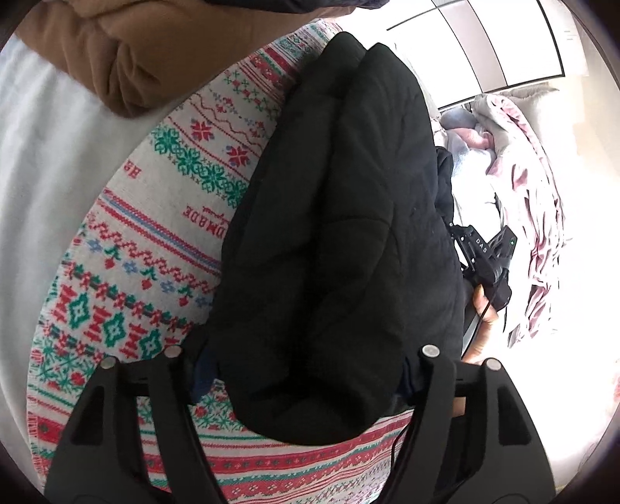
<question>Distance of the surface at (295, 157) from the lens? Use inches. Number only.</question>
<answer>4.1</answer>
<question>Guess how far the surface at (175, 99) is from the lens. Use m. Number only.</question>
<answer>0.111</answer>
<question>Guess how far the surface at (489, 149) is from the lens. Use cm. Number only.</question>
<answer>45.1</answer>
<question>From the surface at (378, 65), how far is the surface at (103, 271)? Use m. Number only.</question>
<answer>0.200</answer>
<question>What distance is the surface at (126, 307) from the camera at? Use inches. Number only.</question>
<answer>3.2</answer>
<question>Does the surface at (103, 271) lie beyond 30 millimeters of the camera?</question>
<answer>yes</answer>
